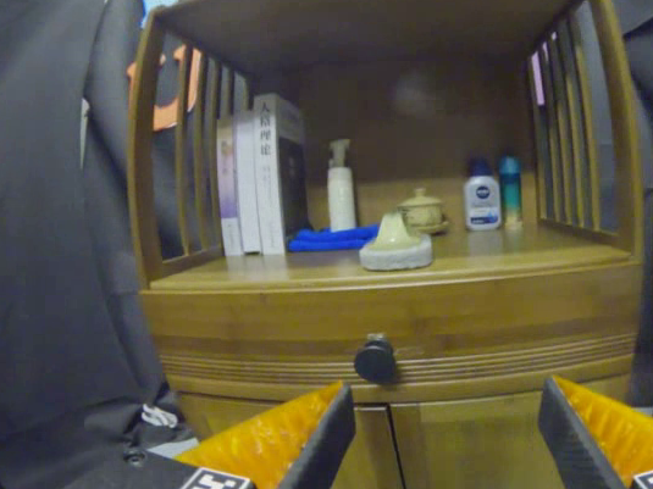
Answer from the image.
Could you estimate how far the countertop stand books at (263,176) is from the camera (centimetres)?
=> About 57.7 cm.
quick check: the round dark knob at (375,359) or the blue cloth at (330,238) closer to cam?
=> the round dark knob
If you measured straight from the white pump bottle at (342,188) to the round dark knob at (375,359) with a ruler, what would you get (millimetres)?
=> That's roughly 401 mm.
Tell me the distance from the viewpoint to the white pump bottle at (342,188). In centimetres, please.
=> Around 66.3 cm.
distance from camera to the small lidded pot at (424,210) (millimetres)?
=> The camera is 606 mm from the small lidded pot at (424,210).
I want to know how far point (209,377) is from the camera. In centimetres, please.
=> 41.7 cm from the camera.
